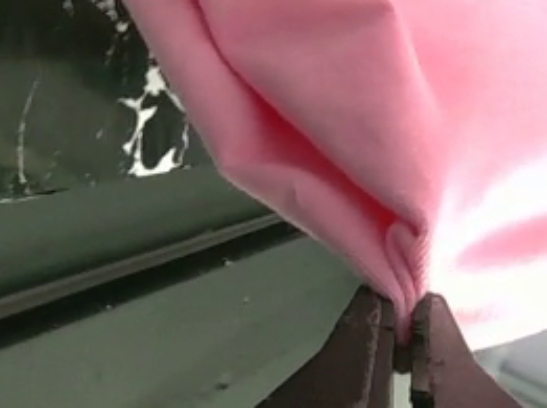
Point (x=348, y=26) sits 16.5 centimeters from the camera.
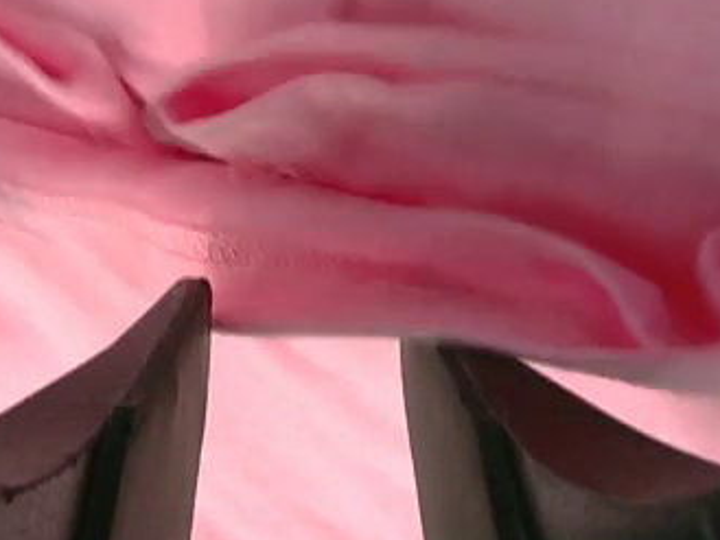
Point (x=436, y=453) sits 11.3 centimeters from the camera.
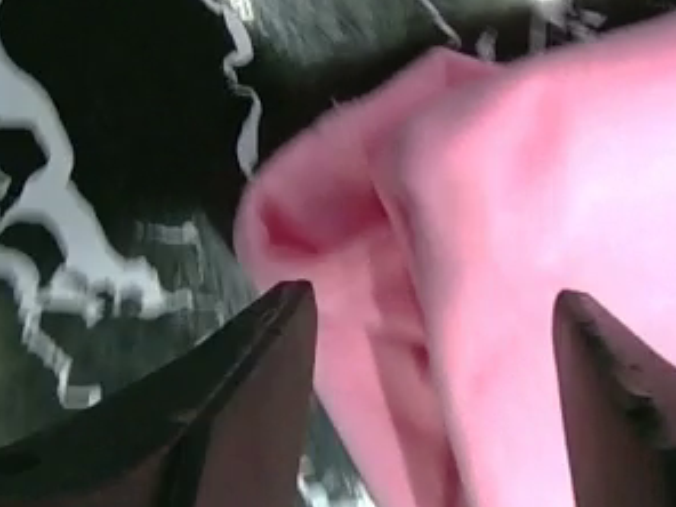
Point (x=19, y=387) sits 17.2 centimeters from the camera.
